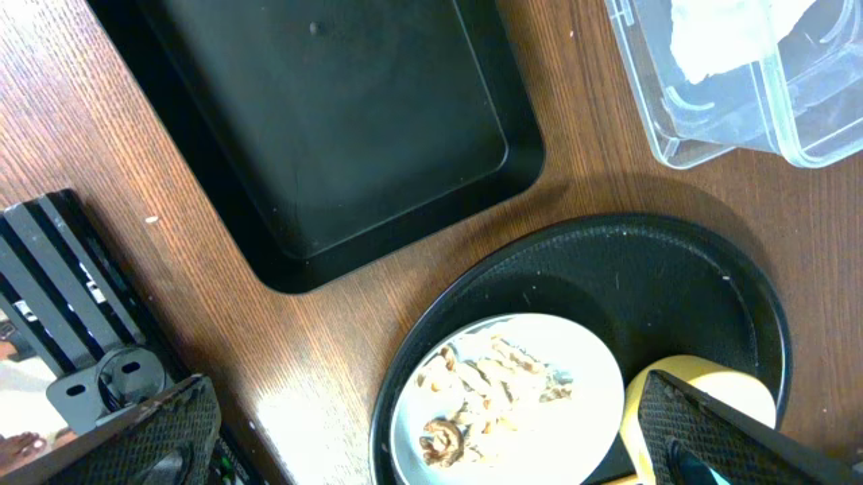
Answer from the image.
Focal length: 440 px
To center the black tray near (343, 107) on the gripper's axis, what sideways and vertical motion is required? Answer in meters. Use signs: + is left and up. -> +0.056, +0.028
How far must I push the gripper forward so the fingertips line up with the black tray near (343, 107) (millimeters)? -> 214
